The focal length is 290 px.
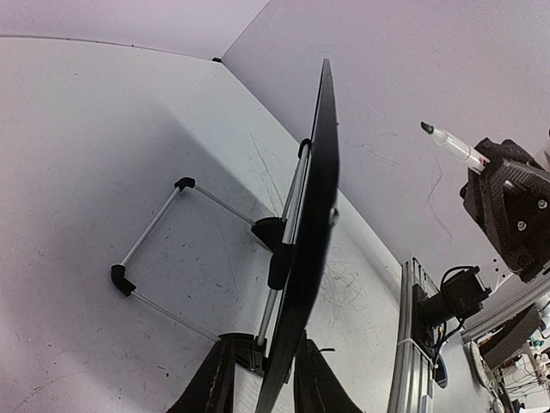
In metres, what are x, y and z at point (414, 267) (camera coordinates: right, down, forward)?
(0.367, 0.165, 0.655)

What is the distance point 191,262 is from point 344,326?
0.23 m

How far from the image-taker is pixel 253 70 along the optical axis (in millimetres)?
728

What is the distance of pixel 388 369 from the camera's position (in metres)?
0.36

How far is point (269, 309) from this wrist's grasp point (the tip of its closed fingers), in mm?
211

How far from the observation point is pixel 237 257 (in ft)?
1.03

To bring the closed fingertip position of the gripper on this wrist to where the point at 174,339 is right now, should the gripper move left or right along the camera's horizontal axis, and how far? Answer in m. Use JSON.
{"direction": "left", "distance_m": 0.073}

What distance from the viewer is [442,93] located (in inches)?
21.93

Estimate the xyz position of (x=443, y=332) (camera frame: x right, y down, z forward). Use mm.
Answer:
(366, 274, 494)

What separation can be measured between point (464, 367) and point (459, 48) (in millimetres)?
771

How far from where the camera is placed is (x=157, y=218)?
271mm

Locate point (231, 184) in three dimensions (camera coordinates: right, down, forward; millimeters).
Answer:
(-49, -22, 395)

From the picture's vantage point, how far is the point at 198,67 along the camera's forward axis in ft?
1.96

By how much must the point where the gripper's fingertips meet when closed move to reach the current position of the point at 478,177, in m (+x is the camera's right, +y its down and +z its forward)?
(0.117, -0.065, 0.040)

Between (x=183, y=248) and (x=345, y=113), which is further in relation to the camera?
(x=345, y=113)

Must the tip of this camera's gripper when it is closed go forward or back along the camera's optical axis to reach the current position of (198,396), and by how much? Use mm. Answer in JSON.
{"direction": "back", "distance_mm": 35}

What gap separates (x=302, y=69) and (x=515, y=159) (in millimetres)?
619

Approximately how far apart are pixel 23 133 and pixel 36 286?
15.5 centimetres

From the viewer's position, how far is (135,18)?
0.44m

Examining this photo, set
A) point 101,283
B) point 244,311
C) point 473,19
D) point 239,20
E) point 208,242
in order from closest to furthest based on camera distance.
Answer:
point 101,283, point 244,311, point 208,242, point 473,19, point 239,20

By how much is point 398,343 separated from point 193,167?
429 millimetres

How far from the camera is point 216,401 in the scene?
6.1 centimetres

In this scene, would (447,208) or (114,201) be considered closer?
(114,201)

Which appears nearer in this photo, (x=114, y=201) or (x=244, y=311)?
(x=114, y=201)

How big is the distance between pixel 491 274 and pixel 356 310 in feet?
0.91

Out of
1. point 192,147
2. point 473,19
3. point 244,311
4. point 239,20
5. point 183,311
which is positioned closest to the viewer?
point 183,311

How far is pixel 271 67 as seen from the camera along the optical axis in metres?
0.71
